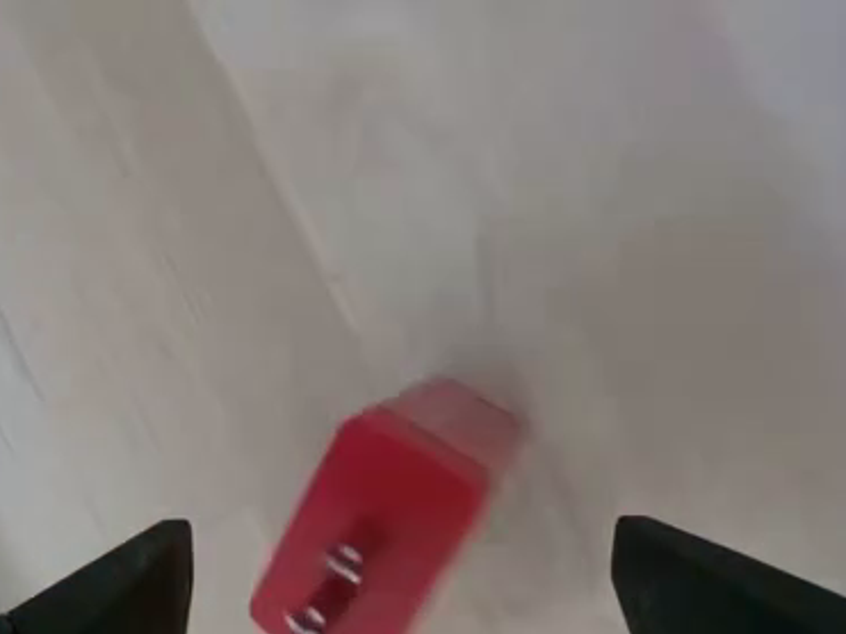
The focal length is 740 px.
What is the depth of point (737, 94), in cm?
13.8
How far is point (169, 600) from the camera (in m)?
0.094
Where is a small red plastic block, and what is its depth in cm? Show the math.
Position in the image: (381, 543)
Edges: (310, 479), (451, 564)
Size in pixels = √((451 - 310)² + (564 - 479)²) = 165 px
Real size ≈ 2.7 cm
Depth = focal length × real size / size in pixels = 740 × 2.7 / 165 = 12.1 cm
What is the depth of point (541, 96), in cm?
15.0
